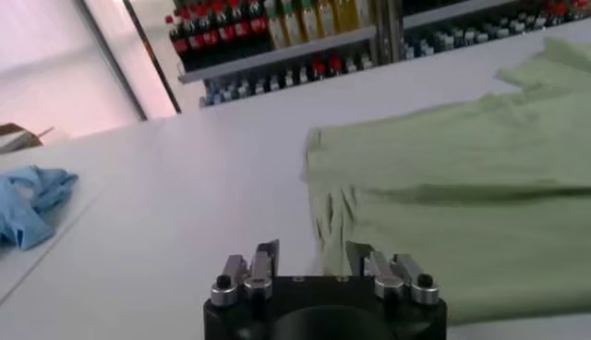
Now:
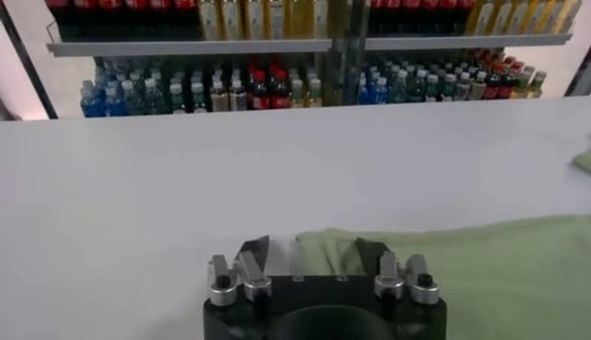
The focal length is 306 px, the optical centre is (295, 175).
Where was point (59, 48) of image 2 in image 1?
[184, 78]
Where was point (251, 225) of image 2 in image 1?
[289, 131]
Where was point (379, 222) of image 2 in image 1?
[352, 121]
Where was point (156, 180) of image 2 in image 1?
[247, 122]
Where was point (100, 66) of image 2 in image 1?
[207, 87]
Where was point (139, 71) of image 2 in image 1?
[234, 83]
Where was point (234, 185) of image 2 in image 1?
[283, 118]
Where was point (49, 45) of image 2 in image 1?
[179, 78]
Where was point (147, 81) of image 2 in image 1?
[239, 89]
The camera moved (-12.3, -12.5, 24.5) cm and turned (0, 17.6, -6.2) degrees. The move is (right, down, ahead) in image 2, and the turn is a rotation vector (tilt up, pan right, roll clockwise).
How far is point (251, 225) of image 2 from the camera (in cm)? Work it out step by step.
Same point in image 1: (289, 131)
Lens distortion: small
Corrected for the turn = (289, 131) rotated by (0, -17.6, 6.2) degrees = (197, 123)
Shift in y = 123 - 225 = -102 px
Pixels from centre = 123 - 175 = -52 px
Depth = (focal length * move down - pixels from centre * move ahead) / shift = (306 * (-12.5) - (-52) * 24.5) / (-102) = (-3825 - (-1274)) / (-102) = -2551 / (-102) = 25.0 cm
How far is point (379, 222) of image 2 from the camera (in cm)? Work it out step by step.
Same point in image 1: (352, 121)
Lens distortion: small
Corrected for the turn = (352, 121) rotated by (0, -17.6, 6.2) degrees = (263, 123)
Shift in x = 263 - 379 = -116 px
Pixels from centre = 263 - 295 = -32 px
Depth = (focal length * move right - pixels from centre * move ahead) / shift = (306 * (-12.3) - (-32) * 24.5) / (-116) = (-3763.8 - (-784)) / (-116) = -2979.8 / (-116) = 25.7 cm
